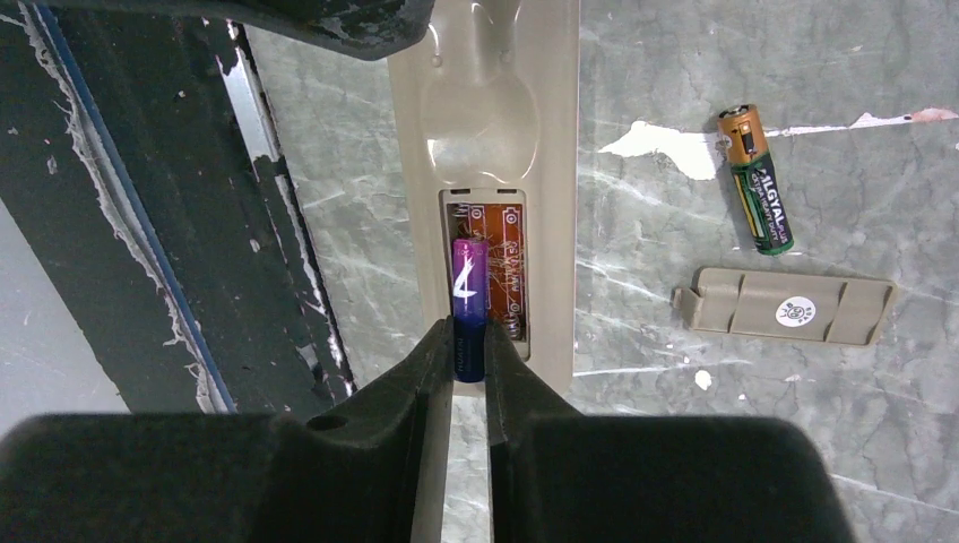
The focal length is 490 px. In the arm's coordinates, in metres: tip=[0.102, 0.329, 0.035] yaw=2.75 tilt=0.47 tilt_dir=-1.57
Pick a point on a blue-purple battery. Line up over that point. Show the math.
Blue-purple battery: at (471, 249)
Spot straight below the gripper: (485, 293)
Offset right in the image ≈ 0.001 m
Offset up in the image ≈ 0.026 m
Image right, in the arm's axes = (cos(yaw), sin(yaw)) = (cos(2.75), sin(2.75)) = (-0.924, 0.382)
Image up, in the arm's axes = (-sin(yaw), cos(yaw)) = (-0.382, -0.924)
Move = offset right * image right + offset up * image up = 0.001 * (-0.924, 0.382) + 0.026 * (-0.382, -0.924) = (-0.011, -0.024) m
Target = tip + move = (0.102, 0.329) + (-0.011, -0.024) = (0.091, 0.305) m
Length of the move = sqrt((-0.011)^2 + (-0.024)^2) = 0.026 m
Already lined up (within 0.02 m)? 0.026 >= 0.02, so no
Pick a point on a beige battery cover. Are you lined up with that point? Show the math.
Beige battery cover: at (787, 306)
Spot straight below the gripper: (485, 293)
Offset right in the image ≈ 0.095 m
Offset up in the image ≈ 0.005 m, after correcting for the viewing angle (in raw pixels, the point is below the landing spot)
Image right, in the arm's axes = (cos(yaw), sin(yaw)) = (cos(2.75), sin(2.75)) = (-0.924, 0.382)
Image up, in the arm's axes = (-sin(yaw), cos(yaw)) = (-0.382, -0.924)
Move = offset right * image right + offset up * image up = 0.095 * (-0.924, 0.382) + 0.005 * (-0.382, -0.924) = (-0.090, 0.032) m
Target = tip + move = (0.102, 0.329) + (-0.090, 0.032) = (0.012, 0.361) m
Length of the move = sqrt((-0.090)^2 + 0.032^2) = 0.096 m
Lined up (within 0.02 m)? 0.096 >= 0.02, so no
